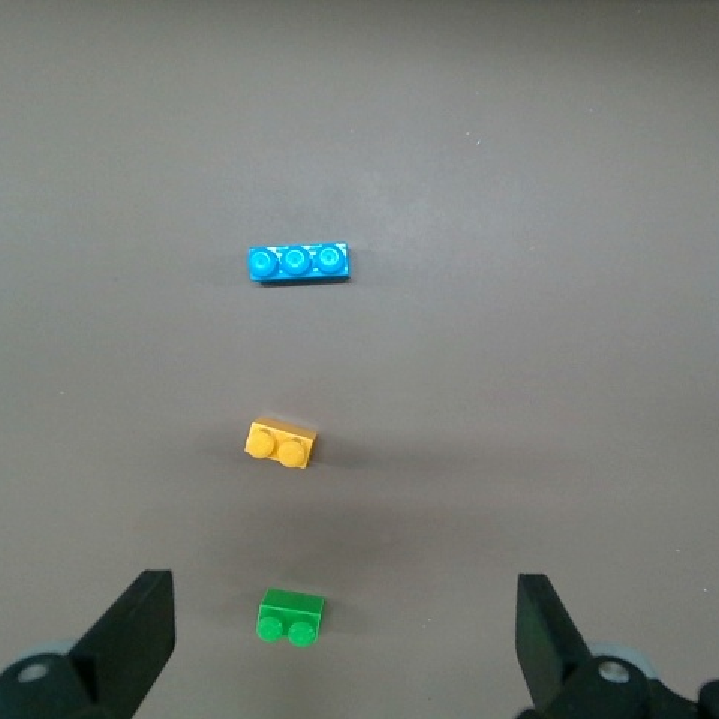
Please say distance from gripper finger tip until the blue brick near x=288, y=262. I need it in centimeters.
41.9 cm
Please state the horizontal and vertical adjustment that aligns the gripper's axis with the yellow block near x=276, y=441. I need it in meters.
Left: 0.096 m; down: 0.046 m
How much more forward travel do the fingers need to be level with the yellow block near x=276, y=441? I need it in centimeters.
39.9 cm
